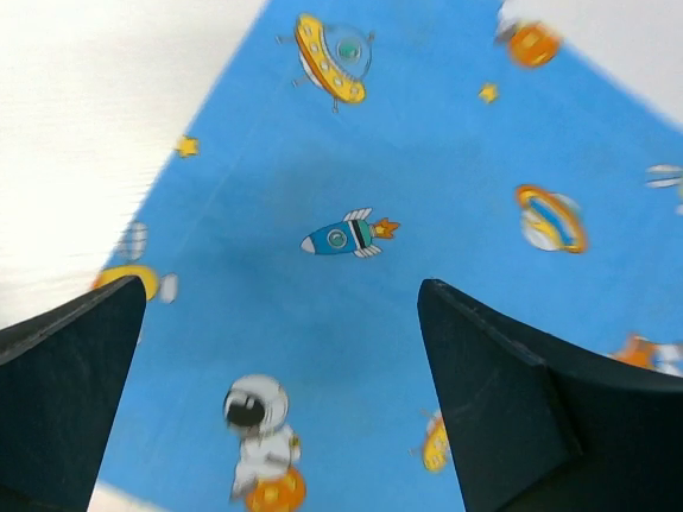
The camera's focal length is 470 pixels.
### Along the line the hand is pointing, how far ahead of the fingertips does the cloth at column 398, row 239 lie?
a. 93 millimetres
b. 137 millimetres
a

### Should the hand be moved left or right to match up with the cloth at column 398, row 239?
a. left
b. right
b

